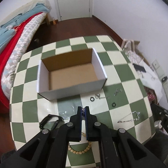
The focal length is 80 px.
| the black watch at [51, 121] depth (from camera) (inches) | 8.0 |
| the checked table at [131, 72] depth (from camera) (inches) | 10.8 |
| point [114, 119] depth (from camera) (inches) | 8.0 |
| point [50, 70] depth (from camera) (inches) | 10.7 |
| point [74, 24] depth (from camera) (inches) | 53.5 |
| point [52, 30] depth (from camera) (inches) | 50.3 |
